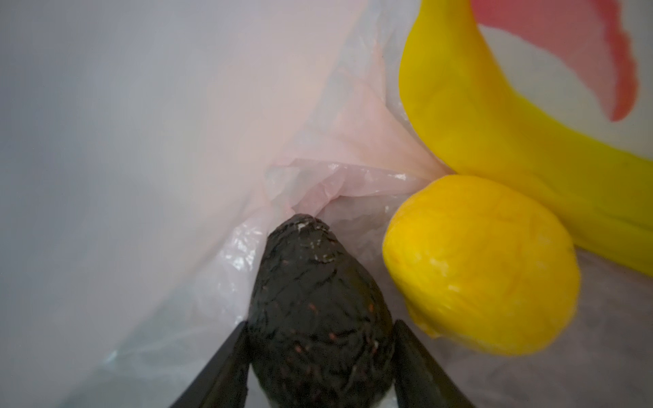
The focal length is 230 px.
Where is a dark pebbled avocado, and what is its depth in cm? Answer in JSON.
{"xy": [320, 319], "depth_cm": 7.0}
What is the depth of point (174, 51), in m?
0.212
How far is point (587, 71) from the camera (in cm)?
9.6
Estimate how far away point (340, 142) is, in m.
0.135
